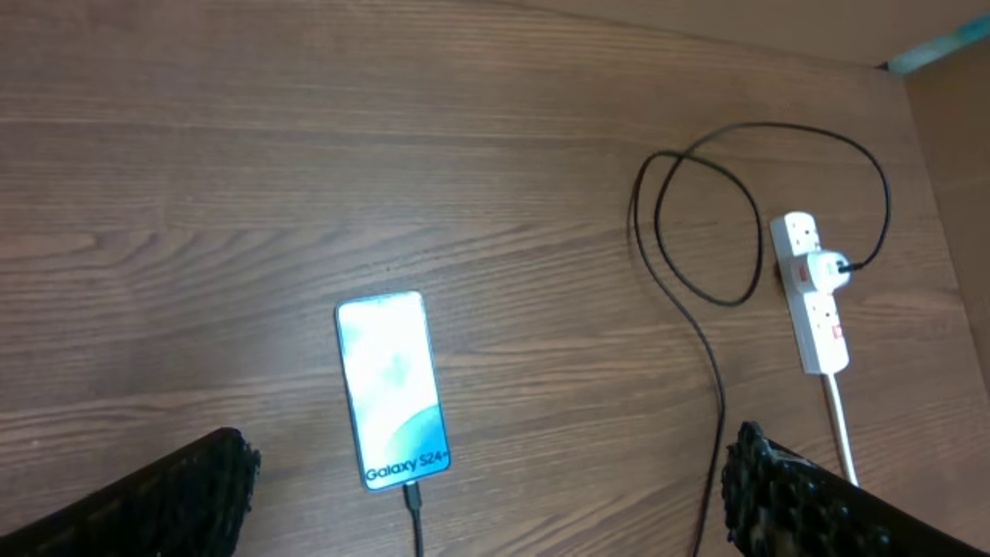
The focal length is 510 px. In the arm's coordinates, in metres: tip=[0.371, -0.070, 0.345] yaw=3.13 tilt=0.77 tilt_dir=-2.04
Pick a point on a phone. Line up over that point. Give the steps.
Phone: pixel (382, 331)
Spot straight below the gripper: (322, 405)
Gap right in the image ≈ 0.044 m
Gap up in the image ≈ 0.062 m
Image right, in the arm's axes = (cos(yaw), sin(yaw)) = (cos(3.13), sin(3.13)) = (-1.000, 0.012)
Image up, in the arm's axes = (-sin(yaw), cos(yaw)) = (-0.012, -1.000)
Move = gap right × image right + gap up × image up = 0.044 × (-1.000, 0.012) + 0.062 × (-0.012, -1.000) = (-0.045, -0.061) m
New position = tip + move = (0.371, -0.070) + (-0.045, -0.061) = (0.326, -0.131) m
Length of the move = √((-0.045)² + (-0.061)²) = 0.076 m
Lined up to begin with (within 0.02 m)? 0.076 ≥ 0.02, so no
